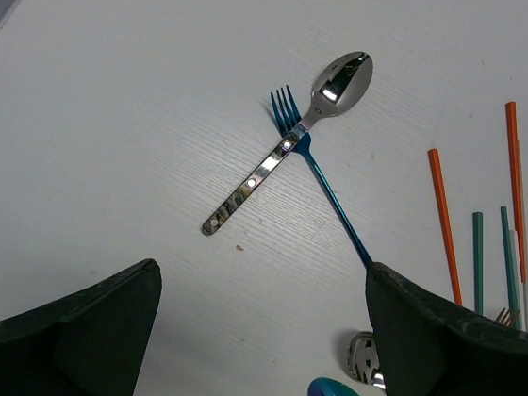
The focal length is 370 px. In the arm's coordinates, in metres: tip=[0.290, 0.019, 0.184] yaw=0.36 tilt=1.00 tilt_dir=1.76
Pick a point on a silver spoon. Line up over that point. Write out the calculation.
Silver spoon: at (341, 86)
Going straight down, the gripper lands at: (219, 264)
Gap right in the image ~ 0.102 m
Gap up in the image ~ 0.157 m
Image right, in the arm's axes = (cos(yaw), sin(yaw)) = (cos(0.36), sin(0.36)) = (0.936, 0.352)
Image up, in the arm's axes = (-sin(yaw), cos(yaw)) = (-0.352, 0.936)
Move = gap right * image right + gap up * image up = 0.102 * (0.936, 0.352) + 0.157 * (-0.352, 0.936) = (0.040, 0.183) m
Goal = tip + move = (0.290, 0.019) + (0.040, 0.183) = (0.330, 0.202) m
Length of the move = sqrt(0.040**2 + 0.183**2) = 0.187 m
Lined up before moving (within 0.02 m)? 0.187 >= 0.02, so no
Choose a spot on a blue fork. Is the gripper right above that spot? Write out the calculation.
Blue fork: at (287, 114)
Going straight down, the gripper lands at: (219, 264)
Gap right in the image ~ 0.057 m
Gap up in the image ~ 0.135 m
Image right, in the arm's axes = (cos(yaw), sin(yaw)) = (cos(0.36), sin(0.36)) = (0.936, 0.352)
Image up, in the arm's axes = (-sin(yaw), cos(yaw)) = (-0.352, 0.936)
Move = gap right * image right + gap up * image up = 0.057 * (0.936, 0.352) + 0.135 * (-0.352, 0.936) = (0.006, 0.146) m
Goal = tip + move = (0.290, 0.019) + (0.006, 0.146) = (0.296, 0.165) m
Length of the move = sqrt(0.006**2 + 0.146**2) = 0.146 m
Lined up (within 0.02 m)? 0.146 >= 0.02, so no
